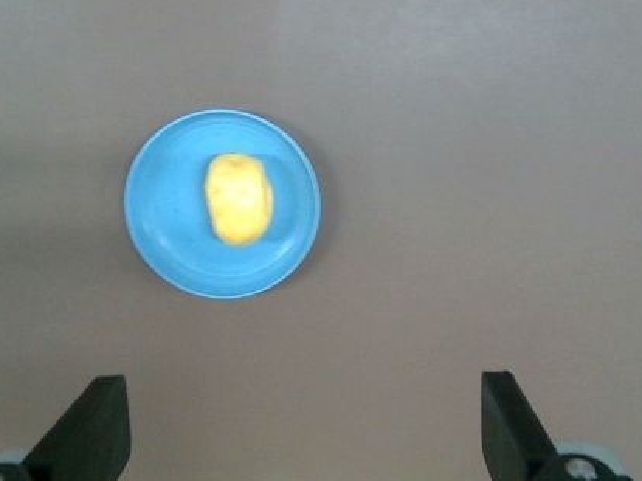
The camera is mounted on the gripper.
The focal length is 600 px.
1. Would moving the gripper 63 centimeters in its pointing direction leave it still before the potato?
No.
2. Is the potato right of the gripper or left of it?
Left.
